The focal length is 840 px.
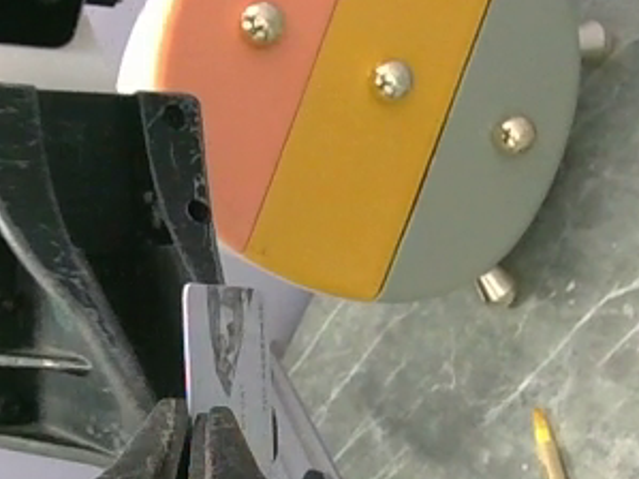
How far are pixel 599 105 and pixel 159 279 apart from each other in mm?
365

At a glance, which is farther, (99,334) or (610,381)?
(610,381)

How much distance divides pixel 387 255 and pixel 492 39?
0.419ft

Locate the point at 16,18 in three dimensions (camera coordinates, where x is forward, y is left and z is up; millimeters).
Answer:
(256, 93, 68)

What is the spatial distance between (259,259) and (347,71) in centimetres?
10.6

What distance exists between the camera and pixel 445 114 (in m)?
0.47

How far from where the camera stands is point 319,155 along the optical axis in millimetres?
443

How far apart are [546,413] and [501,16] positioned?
21.4 cm

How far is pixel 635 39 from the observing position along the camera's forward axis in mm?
512

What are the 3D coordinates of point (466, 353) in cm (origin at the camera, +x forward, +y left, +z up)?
(54.3, -9.3, -7.3)

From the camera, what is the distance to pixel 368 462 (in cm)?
59.9

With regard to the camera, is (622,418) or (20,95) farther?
(622,418)

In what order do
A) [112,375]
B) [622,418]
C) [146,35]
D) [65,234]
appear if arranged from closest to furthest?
[112,375] → [65,234] → [622,418] → [146,35]

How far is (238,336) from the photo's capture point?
19.7 cm

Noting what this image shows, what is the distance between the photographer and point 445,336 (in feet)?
1.87

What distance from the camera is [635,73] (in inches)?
19.68

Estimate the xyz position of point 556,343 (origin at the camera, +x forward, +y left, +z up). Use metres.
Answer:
(0.473, -0.129, -0.058)

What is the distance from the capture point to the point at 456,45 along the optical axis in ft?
1.52

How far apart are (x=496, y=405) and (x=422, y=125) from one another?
16.9cm

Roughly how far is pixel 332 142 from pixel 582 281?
158 millimetres

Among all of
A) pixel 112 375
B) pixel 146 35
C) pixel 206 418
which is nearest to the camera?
pixel 206 418

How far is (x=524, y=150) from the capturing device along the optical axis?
1.587 feet
